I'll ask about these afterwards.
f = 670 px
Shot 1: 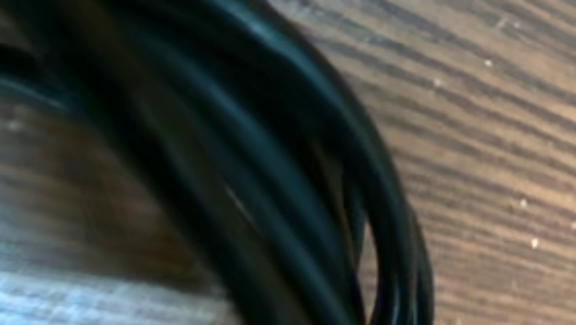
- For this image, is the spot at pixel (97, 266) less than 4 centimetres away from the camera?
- nope
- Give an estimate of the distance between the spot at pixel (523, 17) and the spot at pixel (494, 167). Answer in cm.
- 2.7 centimetres
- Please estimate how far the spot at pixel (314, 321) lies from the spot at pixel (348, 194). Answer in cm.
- 2.0 centimetres
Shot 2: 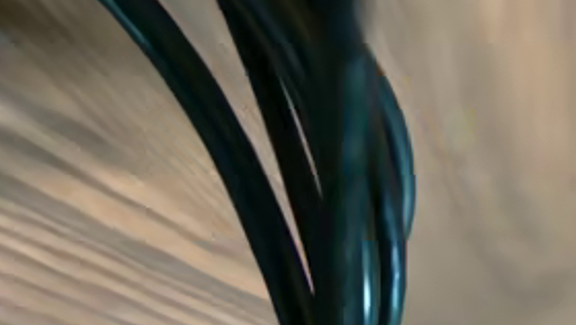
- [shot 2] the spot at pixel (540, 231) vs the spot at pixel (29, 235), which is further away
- the spot at pixel (540, 231)
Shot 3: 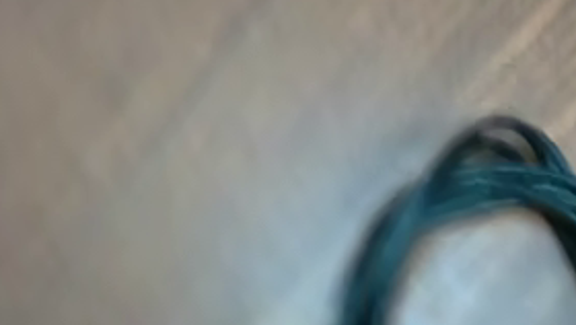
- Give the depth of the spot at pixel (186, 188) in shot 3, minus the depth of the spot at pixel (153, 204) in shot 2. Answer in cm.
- 6.2 centimetres
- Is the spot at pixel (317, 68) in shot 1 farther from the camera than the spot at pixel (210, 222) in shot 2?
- nope
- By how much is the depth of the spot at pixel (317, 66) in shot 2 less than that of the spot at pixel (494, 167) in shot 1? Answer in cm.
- 2.4 centimetres
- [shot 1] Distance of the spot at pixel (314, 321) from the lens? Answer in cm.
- 10.1 centimetres
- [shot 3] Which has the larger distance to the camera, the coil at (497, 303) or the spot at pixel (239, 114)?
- the spot at pixel (239, 114)
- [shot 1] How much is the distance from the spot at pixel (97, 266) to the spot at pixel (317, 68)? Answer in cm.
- 4.4 centimetres
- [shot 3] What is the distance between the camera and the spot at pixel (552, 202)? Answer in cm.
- 23.9 centimetres
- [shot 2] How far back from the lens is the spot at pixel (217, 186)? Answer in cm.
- 21.2 centimetres
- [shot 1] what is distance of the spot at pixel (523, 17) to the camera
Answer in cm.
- 10.5 centimetres
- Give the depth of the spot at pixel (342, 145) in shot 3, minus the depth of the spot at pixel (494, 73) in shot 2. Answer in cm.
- 4.4 centimetres
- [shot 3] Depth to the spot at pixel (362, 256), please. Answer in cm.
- 24.7 centimetres
